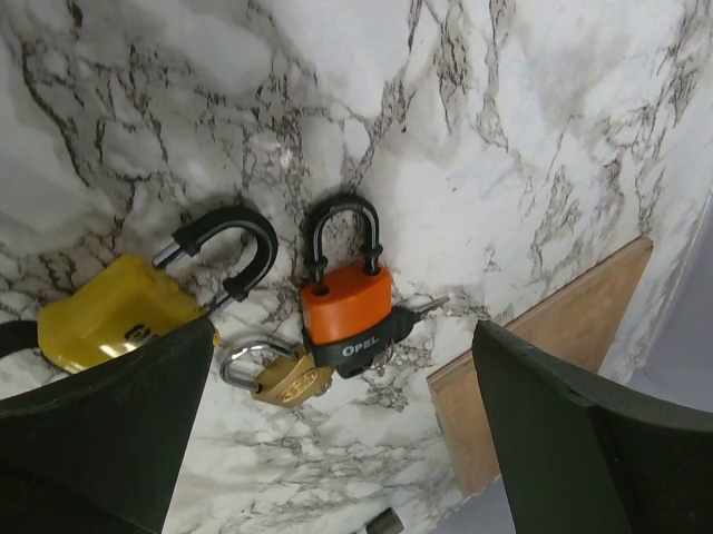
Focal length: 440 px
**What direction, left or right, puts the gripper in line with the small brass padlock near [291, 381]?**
left

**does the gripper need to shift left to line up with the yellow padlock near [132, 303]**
Yes.

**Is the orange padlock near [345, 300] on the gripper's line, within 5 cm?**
Yes.

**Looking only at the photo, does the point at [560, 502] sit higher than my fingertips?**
No.

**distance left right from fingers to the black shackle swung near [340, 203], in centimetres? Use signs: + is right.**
-0.1

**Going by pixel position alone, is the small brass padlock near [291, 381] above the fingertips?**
No.

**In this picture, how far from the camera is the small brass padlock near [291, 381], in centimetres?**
22.5

